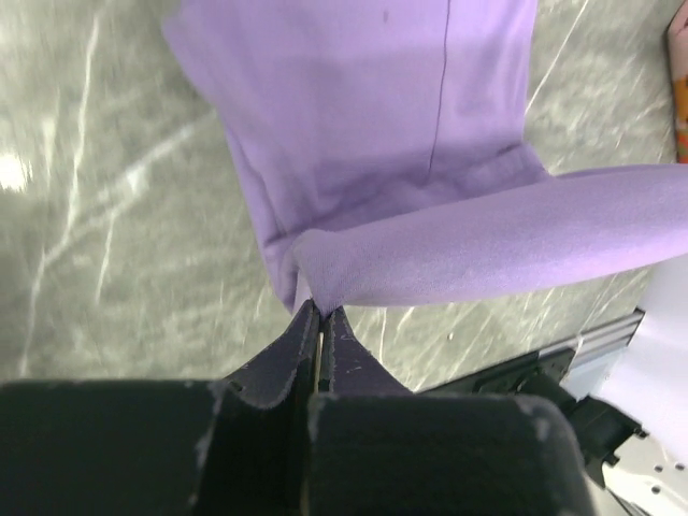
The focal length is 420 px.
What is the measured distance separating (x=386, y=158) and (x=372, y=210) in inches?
1.45

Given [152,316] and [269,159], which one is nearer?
[269,159]

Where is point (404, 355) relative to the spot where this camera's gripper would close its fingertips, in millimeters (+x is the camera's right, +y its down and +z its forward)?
(69, 78, 277)

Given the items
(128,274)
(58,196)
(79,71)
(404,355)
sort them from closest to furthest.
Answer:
(79,71)
(58,196)
(128,274)
(404,355)

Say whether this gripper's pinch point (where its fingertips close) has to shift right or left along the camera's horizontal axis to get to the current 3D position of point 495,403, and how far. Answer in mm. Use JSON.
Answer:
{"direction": "right", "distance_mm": 18}

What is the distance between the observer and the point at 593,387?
2.484 ft

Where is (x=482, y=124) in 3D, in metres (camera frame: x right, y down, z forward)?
(0.105, -0.103, 0.315)

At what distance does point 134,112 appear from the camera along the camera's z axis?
21.1 centimetres

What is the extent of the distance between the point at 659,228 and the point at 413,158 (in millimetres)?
159

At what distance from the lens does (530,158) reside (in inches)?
13.46

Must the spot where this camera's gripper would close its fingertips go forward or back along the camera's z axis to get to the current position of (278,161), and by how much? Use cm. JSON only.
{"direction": "forward", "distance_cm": 10.3}

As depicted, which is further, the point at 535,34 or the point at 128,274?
the point at 535,34

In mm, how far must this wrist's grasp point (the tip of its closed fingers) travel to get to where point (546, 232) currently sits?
88

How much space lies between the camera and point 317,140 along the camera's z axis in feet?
0.856

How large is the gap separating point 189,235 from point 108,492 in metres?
0.243

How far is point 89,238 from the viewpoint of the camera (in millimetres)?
229

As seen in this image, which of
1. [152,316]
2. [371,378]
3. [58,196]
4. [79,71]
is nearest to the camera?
[371,378]

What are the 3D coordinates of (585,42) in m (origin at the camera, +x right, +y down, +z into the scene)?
(0.197, -0.177, 0.337)

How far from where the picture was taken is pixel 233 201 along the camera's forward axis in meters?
0.259

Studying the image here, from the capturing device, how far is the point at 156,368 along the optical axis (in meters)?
0.291

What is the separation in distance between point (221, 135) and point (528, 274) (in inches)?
6.92

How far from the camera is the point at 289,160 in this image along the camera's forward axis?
255 millimetres

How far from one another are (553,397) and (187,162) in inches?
20.36

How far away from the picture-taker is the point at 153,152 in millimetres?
224

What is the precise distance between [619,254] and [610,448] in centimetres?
38.8

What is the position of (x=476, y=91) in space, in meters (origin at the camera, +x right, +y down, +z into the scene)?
(0.096, -0.121, 0.300)

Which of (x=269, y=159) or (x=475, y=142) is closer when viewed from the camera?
(x=269, y=159)
